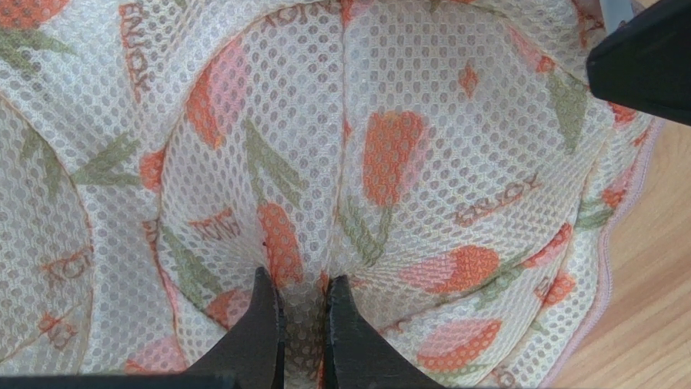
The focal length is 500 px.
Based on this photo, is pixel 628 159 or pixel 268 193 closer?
pixel 268 193

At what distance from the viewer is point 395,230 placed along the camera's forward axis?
13.2 centimetres

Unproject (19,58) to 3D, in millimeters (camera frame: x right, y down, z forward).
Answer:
(-82, -34, 121)

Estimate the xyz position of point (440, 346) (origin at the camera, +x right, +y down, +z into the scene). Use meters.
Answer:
(0.028, 0.045, 0.147)

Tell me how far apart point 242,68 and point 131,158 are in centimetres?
4.1

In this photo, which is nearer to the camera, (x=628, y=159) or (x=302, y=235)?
(x=302, y=235)

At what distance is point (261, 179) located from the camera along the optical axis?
123 millimetres

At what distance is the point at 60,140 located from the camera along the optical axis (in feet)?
0.414

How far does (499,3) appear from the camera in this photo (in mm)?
120

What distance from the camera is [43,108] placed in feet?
0.407

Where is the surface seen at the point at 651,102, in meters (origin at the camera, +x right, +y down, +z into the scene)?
(0.061, -0.018, 0.105)

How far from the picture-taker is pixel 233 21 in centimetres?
12.1

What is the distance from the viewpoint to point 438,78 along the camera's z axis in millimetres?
123

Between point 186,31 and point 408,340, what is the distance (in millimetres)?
104

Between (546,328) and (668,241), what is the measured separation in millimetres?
59

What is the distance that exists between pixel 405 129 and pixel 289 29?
3.6cm

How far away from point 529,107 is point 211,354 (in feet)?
0.315

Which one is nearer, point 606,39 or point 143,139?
point 606,39

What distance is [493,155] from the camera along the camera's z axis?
0.130m

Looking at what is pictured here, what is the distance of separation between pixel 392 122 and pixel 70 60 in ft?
0.275

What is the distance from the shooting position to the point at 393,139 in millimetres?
123
